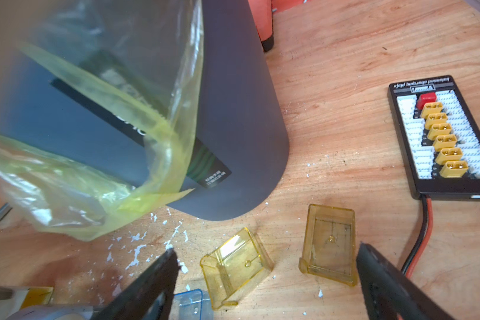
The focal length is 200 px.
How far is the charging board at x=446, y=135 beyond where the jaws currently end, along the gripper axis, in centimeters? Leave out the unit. 12.1
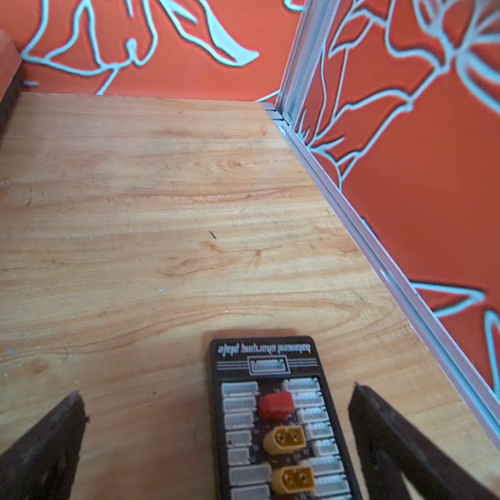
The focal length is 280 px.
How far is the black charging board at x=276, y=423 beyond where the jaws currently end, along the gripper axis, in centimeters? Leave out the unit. 3.0
